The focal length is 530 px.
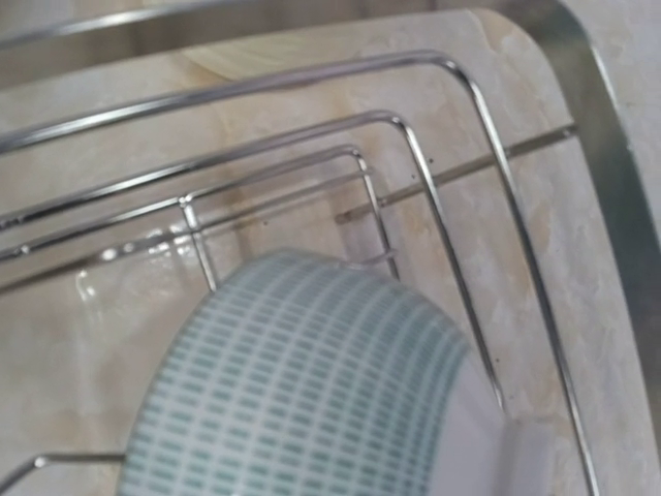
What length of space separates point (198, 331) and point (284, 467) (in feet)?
0.085

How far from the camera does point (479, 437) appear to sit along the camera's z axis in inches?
3.57

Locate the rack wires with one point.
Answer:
[444,62]

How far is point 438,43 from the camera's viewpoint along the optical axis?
23.2 centimetres

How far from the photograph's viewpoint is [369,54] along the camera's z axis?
8.51 inches

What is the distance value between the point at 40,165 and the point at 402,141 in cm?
14.0

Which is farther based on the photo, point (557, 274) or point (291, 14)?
point (557, 274)

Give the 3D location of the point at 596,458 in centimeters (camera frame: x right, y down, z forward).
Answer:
(14.4, 11.2, 25.1)

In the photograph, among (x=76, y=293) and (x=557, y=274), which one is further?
(x=557, y=274)

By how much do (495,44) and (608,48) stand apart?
9.9 cm

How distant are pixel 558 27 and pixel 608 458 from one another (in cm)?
24.2

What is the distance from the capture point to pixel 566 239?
25.3cm

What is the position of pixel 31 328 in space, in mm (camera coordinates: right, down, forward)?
(-95, 26, 156)

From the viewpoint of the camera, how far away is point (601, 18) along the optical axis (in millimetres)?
288

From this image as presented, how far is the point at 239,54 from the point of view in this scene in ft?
0.632

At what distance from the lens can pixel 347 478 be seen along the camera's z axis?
2.87 inches

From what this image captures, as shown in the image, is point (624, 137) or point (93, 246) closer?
point (624, 137)

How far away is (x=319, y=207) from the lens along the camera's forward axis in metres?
0.200
